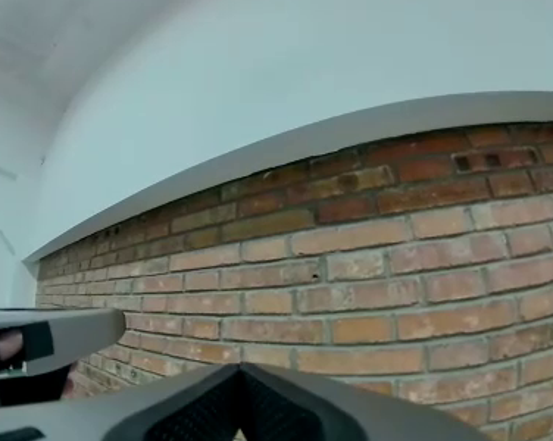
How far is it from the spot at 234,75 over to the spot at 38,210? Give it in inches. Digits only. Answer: 54.9
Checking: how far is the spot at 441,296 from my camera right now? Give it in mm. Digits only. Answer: 333
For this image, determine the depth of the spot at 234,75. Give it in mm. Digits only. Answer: 491
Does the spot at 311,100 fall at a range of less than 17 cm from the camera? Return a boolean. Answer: false
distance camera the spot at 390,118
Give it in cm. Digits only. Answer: 36.4
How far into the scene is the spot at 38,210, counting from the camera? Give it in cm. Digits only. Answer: 89.4
